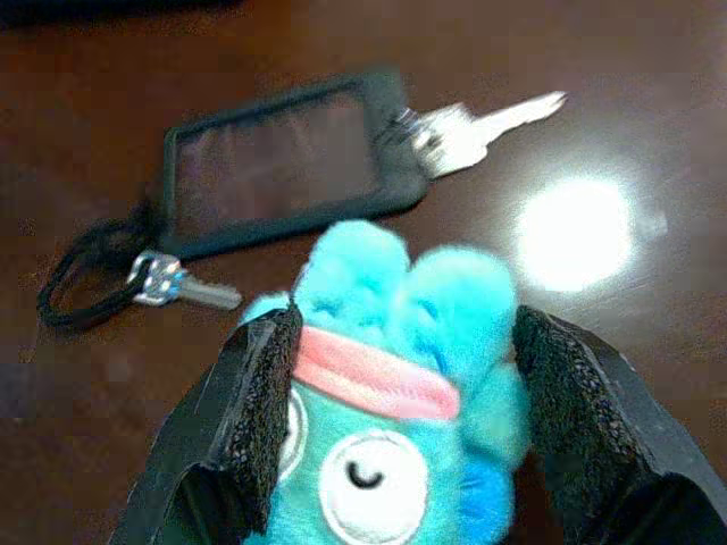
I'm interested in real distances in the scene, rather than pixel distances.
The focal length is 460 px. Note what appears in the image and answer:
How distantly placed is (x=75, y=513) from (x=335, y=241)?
110mm

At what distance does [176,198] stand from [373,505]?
148 mm

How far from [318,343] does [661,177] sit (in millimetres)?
125

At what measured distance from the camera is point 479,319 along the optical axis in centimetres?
11.0

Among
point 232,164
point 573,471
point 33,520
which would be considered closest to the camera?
point 573,471

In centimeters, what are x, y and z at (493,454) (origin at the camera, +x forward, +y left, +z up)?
(10.0, -2.8, -4.1)

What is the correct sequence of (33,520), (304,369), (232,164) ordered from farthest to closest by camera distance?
(232,164), (33,520), (304,369)

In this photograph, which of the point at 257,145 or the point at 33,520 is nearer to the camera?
the point at 33,520

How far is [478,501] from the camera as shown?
0.318 ft

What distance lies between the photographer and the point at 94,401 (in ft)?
0.496

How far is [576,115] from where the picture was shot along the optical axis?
0.171 metres

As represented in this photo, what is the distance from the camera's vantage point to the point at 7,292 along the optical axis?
183mm

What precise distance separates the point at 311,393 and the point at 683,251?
11.6cm

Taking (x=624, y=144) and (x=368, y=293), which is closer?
(x=368, y=293)

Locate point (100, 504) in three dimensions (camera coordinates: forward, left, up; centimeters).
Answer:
(13.3, 7.6, -6.9)

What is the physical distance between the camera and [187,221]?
179 millimetres

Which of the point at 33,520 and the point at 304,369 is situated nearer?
the point at 304,369

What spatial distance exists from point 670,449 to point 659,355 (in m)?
0.065

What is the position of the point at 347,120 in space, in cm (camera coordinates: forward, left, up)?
(18.9, 0.7, 6.0)

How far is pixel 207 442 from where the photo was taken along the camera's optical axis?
67mm

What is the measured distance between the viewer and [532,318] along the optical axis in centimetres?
10.1

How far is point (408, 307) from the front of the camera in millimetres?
114

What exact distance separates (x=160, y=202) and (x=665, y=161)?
7.40 inches
